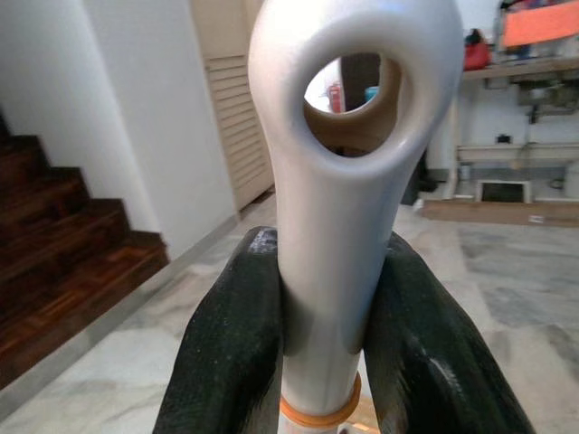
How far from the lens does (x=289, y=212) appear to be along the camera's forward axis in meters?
0.06

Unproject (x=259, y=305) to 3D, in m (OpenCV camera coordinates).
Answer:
(-0.006, 0.016, 0.065)

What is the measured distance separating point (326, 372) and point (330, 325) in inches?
0.73

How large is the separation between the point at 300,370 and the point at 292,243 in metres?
0.04

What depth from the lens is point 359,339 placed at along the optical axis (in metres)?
0.08

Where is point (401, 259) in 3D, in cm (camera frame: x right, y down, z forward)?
(2.3, 0.9, 7.8)

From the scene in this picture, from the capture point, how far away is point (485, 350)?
0.06 metres

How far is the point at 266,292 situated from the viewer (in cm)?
6.8

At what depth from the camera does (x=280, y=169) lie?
2.36 inches

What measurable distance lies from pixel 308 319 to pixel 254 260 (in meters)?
0.02

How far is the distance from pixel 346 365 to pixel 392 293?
2.6 cm

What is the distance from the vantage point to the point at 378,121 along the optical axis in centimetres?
6.6

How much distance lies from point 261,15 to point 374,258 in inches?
1.79

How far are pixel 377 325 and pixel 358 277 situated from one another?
0.01 meters

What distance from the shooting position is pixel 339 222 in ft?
0.20

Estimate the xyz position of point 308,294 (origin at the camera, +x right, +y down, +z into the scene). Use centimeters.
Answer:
(0.3, 1.5, 6.9)

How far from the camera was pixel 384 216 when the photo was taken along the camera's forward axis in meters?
0.06

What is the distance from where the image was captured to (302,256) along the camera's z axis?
65 mm
